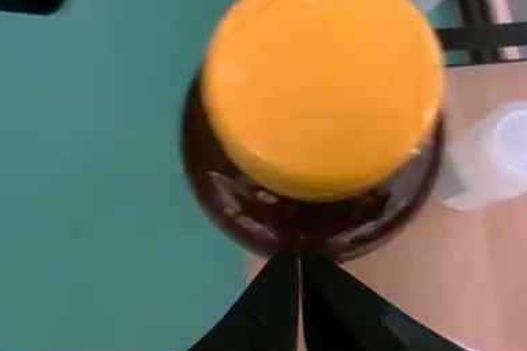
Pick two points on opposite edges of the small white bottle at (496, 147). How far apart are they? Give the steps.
Actual span ≈ 3.1 cm
Opposite edges: (483, 119), (520, 194)
Span in pixels = √((520 − 483)² + (194 − 119)²) = 84 px
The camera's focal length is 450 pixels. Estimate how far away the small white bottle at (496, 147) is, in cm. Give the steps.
Distance = focal length × actual span / span in pixels = 450 × 3.1 / 84 = 16.6 cm
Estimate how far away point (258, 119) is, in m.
0.075
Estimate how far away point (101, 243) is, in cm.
36.7
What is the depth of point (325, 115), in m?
0.075
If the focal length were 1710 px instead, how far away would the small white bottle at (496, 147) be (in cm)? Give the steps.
Distance = focal length × actual span / span in pixels = 1710 × 3.1 / 84 = 63.1 cm
